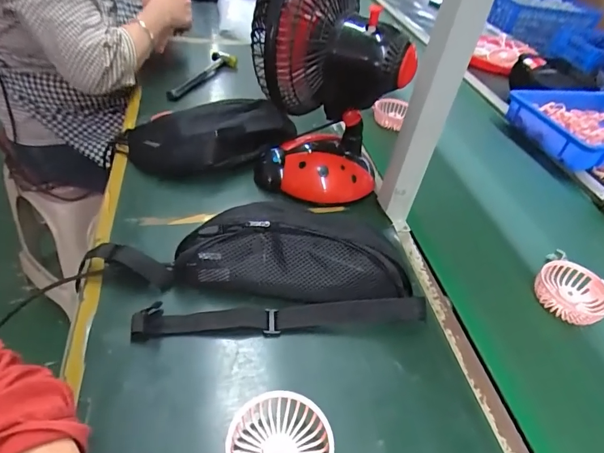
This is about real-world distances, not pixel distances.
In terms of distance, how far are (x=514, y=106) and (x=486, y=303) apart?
52.3 centimetres

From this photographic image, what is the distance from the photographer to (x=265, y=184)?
2.154 feet

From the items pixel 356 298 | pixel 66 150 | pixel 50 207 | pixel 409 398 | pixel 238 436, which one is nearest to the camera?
pixel 238 436

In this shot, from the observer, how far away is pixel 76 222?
1.019m

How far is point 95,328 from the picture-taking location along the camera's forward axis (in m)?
0.441

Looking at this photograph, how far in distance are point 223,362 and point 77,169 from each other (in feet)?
2.345

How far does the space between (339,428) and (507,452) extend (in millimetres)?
163

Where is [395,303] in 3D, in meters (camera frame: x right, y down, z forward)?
(0.106, 0.087, 0.466)

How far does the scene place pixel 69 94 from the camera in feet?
2.671

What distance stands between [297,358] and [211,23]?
116.9 centimetres

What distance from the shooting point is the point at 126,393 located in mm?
392

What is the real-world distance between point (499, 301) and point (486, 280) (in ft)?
0.112

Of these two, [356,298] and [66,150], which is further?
[66,150]

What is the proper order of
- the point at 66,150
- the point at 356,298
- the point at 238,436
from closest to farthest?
the point at 238,436
the point at 356,298
the point at 66,150

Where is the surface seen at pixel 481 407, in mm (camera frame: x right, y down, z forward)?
(185, 186, 425)

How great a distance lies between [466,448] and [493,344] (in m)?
0.236

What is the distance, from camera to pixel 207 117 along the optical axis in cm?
63.6

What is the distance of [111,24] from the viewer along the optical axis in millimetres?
758

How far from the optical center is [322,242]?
48.0 cm

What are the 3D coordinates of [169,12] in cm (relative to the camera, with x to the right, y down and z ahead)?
(-27.8, -44.7, 86.4)

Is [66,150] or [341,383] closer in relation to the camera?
[341,383]

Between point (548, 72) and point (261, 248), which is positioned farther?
point (548, 72)

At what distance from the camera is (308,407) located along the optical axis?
38.3 centimetres
